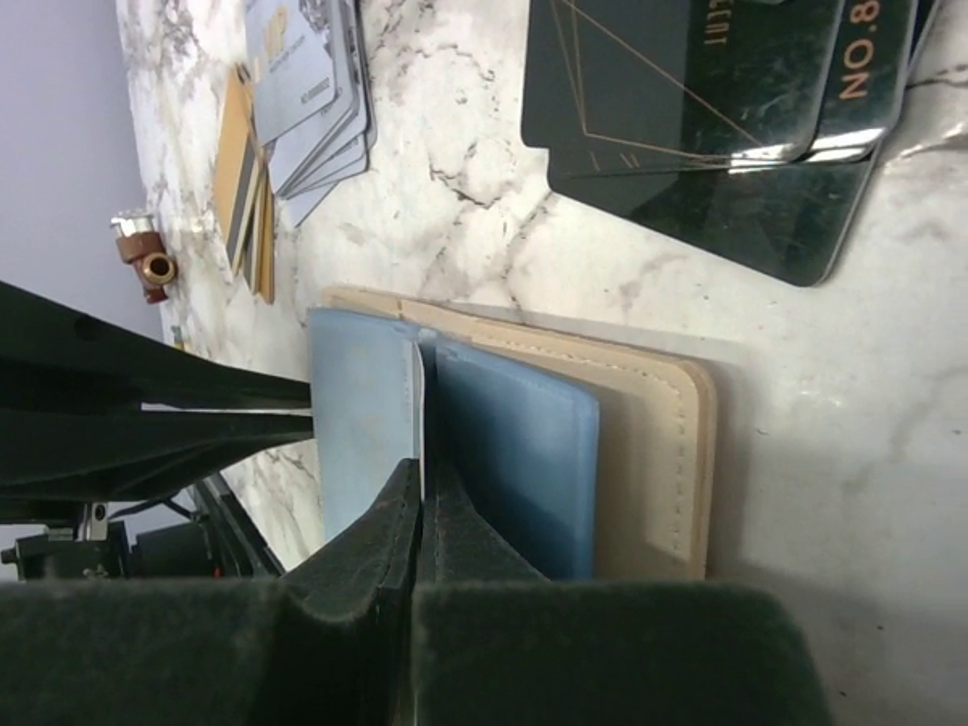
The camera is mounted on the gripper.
**Question:** Down or up in the picture: which way must the tan card holder at (657,399) go to end up at the black card at (683,79)? Format: JSON
**Answer:** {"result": "up"}

**Question:** To come in line with the gripper, should the black card at (683,79) be moved right or left in this photo? Format: JSON
**Answer:** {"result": "left"}

**Question:** Which way in the frame, right or left, does the tan card holder at (657,399) need to be nudged to align with the gripper? Format: JSON
**Answer:** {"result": "left"}

